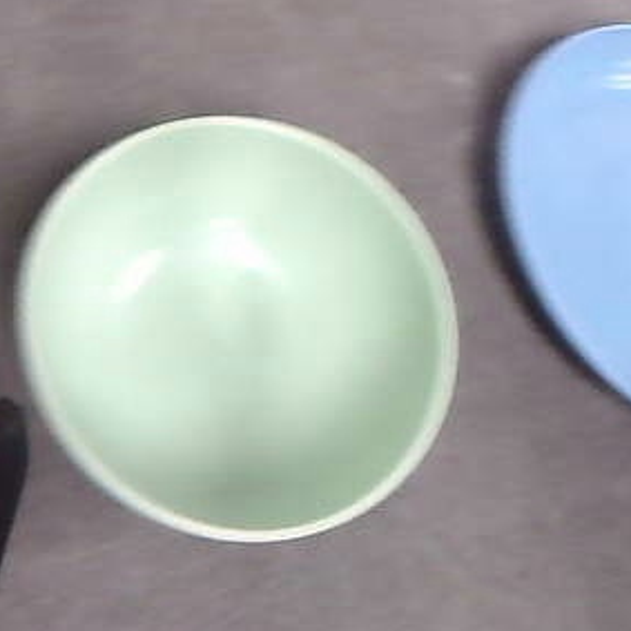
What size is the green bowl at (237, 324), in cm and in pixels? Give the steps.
Physical span: about 13.8 cm
Edge pixels: (141, 134), (335, 523)
Span in the image = sqrt((335 - 141)^2 + (523 - 134)^2) = 435 px
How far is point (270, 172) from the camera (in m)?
0.37
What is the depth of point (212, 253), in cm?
37.5
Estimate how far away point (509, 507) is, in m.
0.38
